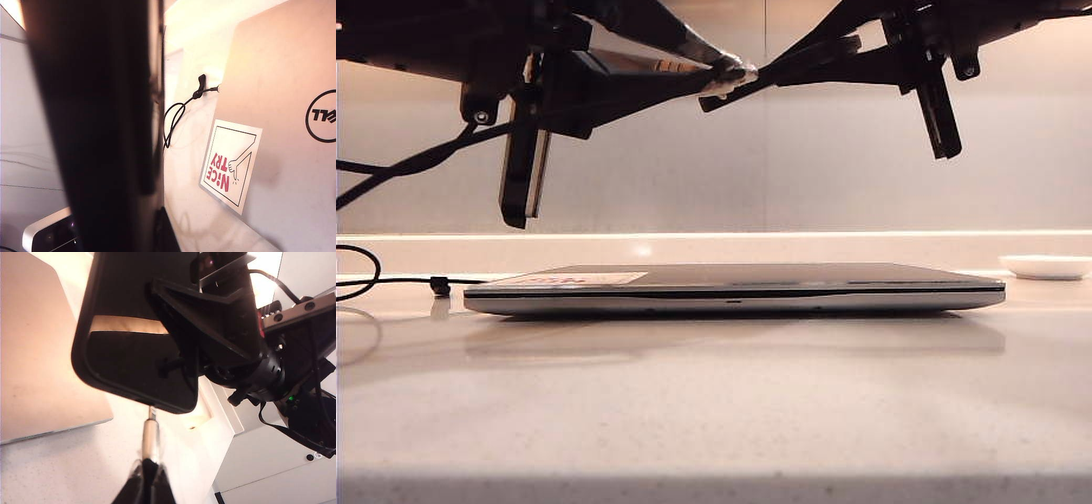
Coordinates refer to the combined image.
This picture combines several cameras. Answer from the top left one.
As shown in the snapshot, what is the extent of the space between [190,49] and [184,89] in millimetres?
90

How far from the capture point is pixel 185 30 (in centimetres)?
56.1

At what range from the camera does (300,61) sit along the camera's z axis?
0.699ft

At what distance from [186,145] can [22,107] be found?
872 mm

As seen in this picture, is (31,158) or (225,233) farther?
(31,158)

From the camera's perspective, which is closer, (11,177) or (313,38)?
(313,38)

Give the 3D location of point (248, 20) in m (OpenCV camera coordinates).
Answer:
(0.097, -0.130, 0.299)

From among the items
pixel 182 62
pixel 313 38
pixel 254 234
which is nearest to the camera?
pixel 313 38

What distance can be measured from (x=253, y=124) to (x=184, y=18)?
0.425 meters

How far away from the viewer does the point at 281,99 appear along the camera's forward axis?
0.225 m

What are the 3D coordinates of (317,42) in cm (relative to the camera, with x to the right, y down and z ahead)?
(12.3, -7.0, 20.1)

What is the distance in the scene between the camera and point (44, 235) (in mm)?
208

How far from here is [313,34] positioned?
0.206 meters

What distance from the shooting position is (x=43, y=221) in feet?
0.701

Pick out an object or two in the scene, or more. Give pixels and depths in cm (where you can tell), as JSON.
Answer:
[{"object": "pale sticker", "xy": [231, 165], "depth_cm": 27.4}, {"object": "phone", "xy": [95, 127]}, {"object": "black band", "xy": [200, 81]}]

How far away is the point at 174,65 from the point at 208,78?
0.635 feet

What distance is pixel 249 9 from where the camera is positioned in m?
0.339

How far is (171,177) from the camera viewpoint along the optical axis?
0.472m
